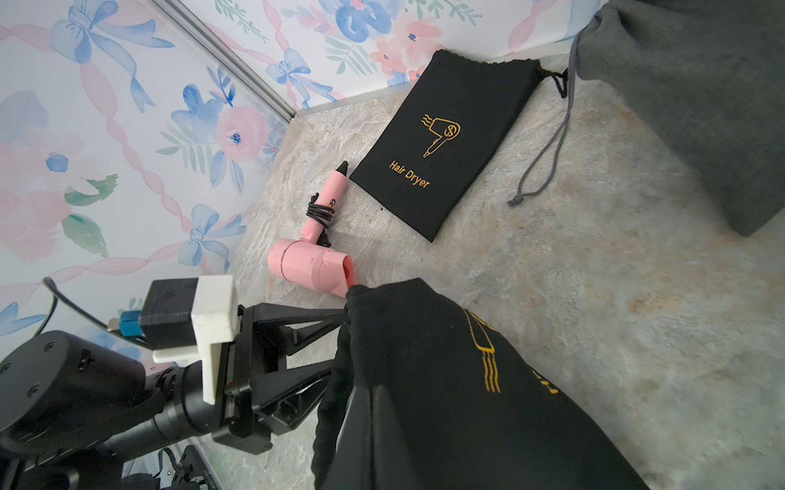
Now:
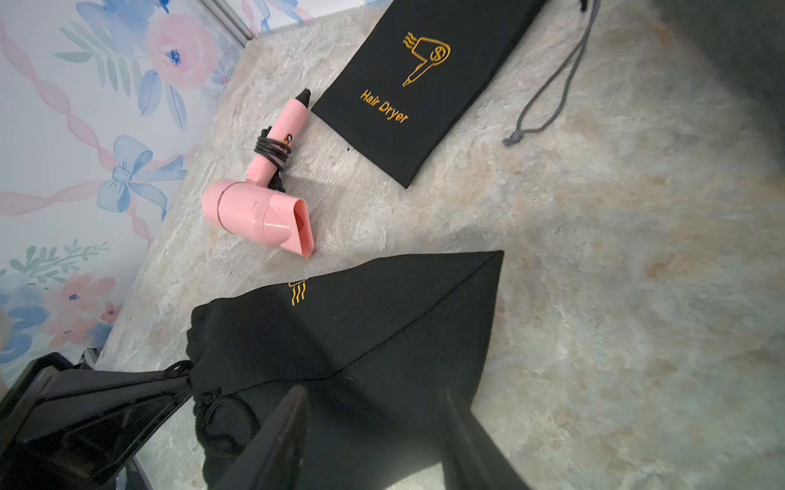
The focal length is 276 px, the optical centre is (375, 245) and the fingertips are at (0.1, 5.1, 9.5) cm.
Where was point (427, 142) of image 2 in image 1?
[446, 203]
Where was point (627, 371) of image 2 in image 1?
[620, 390]
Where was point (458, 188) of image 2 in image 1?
[474, 241]
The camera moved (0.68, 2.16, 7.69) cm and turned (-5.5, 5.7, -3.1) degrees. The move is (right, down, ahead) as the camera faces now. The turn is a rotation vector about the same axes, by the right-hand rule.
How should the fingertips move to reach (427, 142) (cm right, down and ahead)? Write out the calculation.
In image 1: (446, 203)
Lens distortion: small, but non-square pixels can throw off triangulation
Depth by eye ≈ 30.6 cm
Right of the camera ≈ 5.7 cm
Down from the camera ≈ -10.7 cm
From the fingertips = (right, down, depth) − fingertips = (5.7, -10.7, 30.6) − (0.1, 5.1, 9.5) = (5.6, -15.8, 21.1) cm
Between the fingers? no
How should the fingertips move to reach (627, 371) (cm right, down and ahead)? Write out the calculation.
In image 1: (620, 390)
Lens distortion: small
Without the rotation = (620, 390) rotated by (5.5, -5.7, 3.1) degrees = (559, 359)
Parallax in x = 559 − 627 = -68 px
Pixels from centre = 559 − 375 = 184 px
Depth = (focal length × move right − pixels from centre × move ahead) / parallax = (276 × 0.68 − 184 × 7.69) / (-68) = (187.68 − 1414.96) / (-68) = -1227.28 / (-68) = 18.0 cm
Right of the camera ≈ 16.6 cm
Down from the camera ≈ 7.7 cm
From the fingertips = (right, down, depth) − fingertips = (16.6, 7.7, 18.0) − (0.1, 5.1, 9.5) = (16.5, 2.6, 8.5) cm
Between the fingers? no
